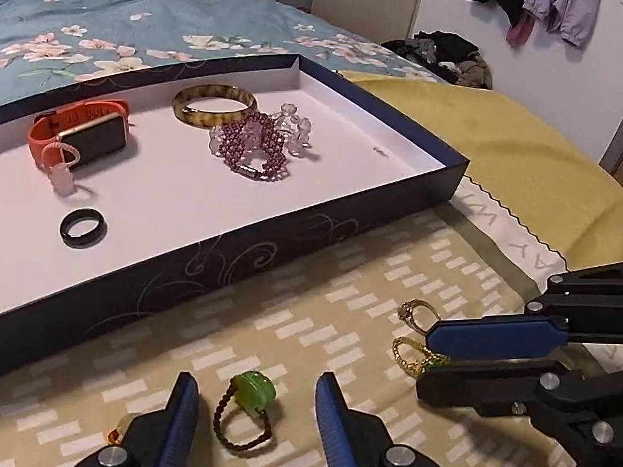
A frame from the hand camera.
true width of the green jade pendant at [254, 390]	1.4 centimeters.
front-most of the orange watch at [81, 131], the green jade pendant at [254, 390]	The green jade pendant.
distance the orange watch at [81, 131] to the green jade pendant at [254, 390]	16.8 centimeters.
